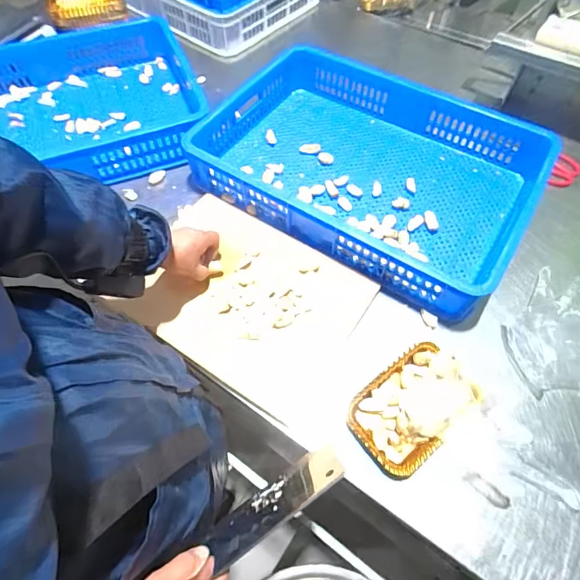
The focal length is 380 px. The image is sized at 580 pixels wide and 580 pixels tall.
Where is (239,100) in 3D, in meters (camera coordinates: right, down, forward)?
(-0.107, -0.404, 0.819)

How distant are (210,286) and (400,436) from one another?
1.226 feet

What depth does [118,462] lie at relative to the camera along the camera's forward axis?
0.309m

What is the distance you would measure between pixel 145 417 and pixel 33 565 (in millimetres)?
171

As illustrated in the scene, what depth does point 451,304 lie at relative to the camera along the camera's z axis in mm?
623

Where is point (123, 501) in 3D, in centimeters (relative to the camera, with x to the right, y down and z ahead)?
(-12.9, 16.4, 29.8)

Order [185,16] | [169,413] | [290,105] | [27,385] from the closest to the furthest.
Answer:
1. [27,385]
2. [169,413]
3. [290,105]
4. [185,16]

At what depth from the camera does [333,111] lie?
887 millimetres

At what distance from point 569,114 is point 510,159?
23.7 centimetres

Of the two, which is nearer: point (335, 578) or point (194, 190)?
point (335, 578)

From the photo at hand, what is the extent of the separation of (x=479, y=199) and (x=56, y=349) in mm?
734

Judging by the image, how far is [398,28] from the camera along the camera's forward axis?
3.693 ft

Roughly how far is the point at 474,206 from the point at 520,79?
344mm

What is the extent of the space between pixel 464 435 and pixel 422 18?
120.5 cm

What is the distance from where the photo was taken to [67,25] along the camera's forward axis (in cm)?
98.5

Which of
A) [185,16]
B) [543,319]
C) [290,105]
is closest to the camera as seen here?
[543,319]

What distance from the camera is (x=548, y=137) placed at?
2.281 ft

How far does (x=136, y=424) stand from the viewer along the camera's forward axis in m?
0.340

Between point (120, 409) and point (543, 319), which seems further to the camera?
point (543, 319)

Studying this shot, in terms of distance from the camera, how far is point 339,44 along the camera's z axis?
1179mm

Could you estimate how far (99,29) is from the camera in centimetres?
95.0

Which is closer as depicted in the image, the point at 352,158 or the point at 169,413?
the point at 169,413

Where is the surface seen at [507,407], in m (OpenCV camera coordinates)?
(0.298, 0.161, 0.526)
